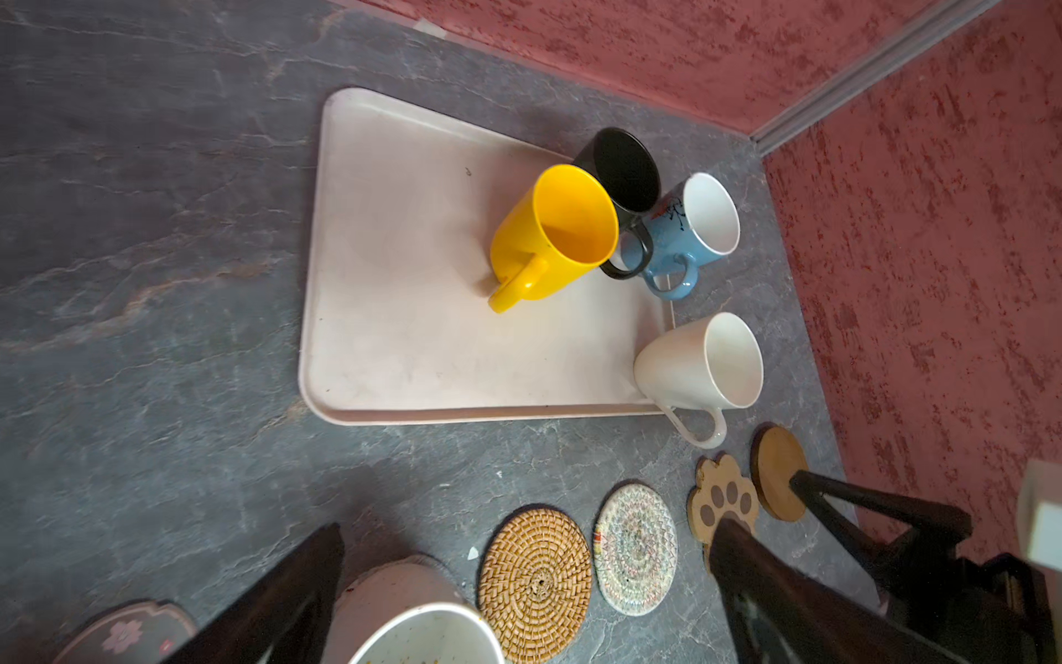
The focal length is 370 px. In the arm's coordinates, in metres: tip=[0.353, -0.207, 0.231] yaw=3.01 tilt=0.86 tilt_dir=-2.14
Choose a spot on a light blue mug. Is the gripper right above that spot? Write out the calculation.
Light blue mug: pixel (706, 206)
Going straight down, the gripper lands at: (391, 482)
Gap right in the picture ≈ 0.278 m
Gap up in the picture ≈ 0.251 m
Picture right, in the arm's axes = (cos(yaw), sin(yaw)) = (cos(3.01), sin(3.01)) = (-0.991, 0.131)
Picture up, in the arm's axes = (-sin(yaw), cos(yaw)) = (-0.131, -0.991)
Move = gap right × picture right + gap up × picture up = 0.278 × (-0.991, 0.131) + 0.251 × (-0.131, -0.991) = (-0.308, -0.212) m
Goal = tip + move = (0.353, -0.207) + (-0.308, -0.212) = (0.045, -0.419) m
Length of the move = √((-0.308)² + (-0.212)²) = 0.374 m
Lined up (within 0.02 m)? 0.374 ≥ 0.02, so no
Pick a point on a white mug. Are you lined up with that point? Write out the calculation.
White mug: pixel (698, 369)
Going straight down, the gripper lands at: (391, 482)
Gap right in the picture ≈ 0.233 m
Gap up in the picture ≈ 0.083 m
Picture right, in the arm's axes = (cos(yaw), sin(yaw)) = (cos(3.01), sin(3.01)) = (-0.991, 0.131)
Picture up, in the arm's axes = (-sin(yaw), cos(yaw)) = (-0.131, -0.991)
Move = gap right × picture right + gap up × picture up = 0.233 × (-0.991, 0.131) + 0.083 × (-0.131, -0.991) = (-0.242, -0.052) m
Goal = tip + move = (0.353, -0.207) + (-0.242, -0.052) = (0.111, -0.259) m
Length of the move = √((-0.242)² + (-0.052)²) = 0.248 m
Lined up (within 0.02 m)? 0.248 ≥ 0.02, so no
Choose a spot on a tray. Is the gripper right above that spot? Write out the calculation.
Tray: pixel (411, 353)
Going straight down, the gripper lands at: (391, 482)
Gap right in the picture ≈ 0.006 m
Gap up in the picture ≈ 0.093 m
Picture right, in the arm's axes = (cos(yaw), sin(yaw)) = (cos(3.01), sin(3.01)) = (-0.991, 0.131)
Picture up, in the arm's axes = (-sin(yaw), cos(yaw)) = (-0.131, -0.991)
Move = gap right × picture right + gap up × picture up = 0.006 × (-0.991, 0.131) + 0.093 × (-0.131, -0.991) = (-0.018, -0.091) m
Goal = tip + move = (0.353, -0.207) + (-0.018, -0.091) = (0.335, -0.298) m
Length of the move = √((-0.018)² + (-0.091)²) = 0.093 m
Lined up (within 0.02 m)? 0.093 ≥ 0.02, so no
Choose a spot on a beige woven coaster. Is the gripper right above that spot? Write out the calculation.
Beige woven coaster: pixel (536, 579)
Going straight down, the gripper lands at: (391, 482)
Gap right in the picture ≈ 0.123 m
Gap up in the picture ≈ -0.076 m
Picture right, in the arm's axes = (cos(yaw), sin(yaw)) = (cos(3.01), sin(3.01)) = (-0.991, 0.131)
Picture up, in the arm's axes = (-sin(yaw), cos(yaw)) = (-0.131, -0.991)
Move = gap right × picture right + gap up × picture up = 0.123 × (-0.991, 0.131) + (-0.076) × (-0.131, -0.991) = (-0.112, 0.091) m
Goal = tip + move = (0.353, -0.207) + (-0.112, 0.091) = (0.241, -0.116) m
Length of the move = √((-0.112)² + 0.091²) = 0.144 m
Lined up (within 0.02 m)? 0.144 ≥ 0.02, so no
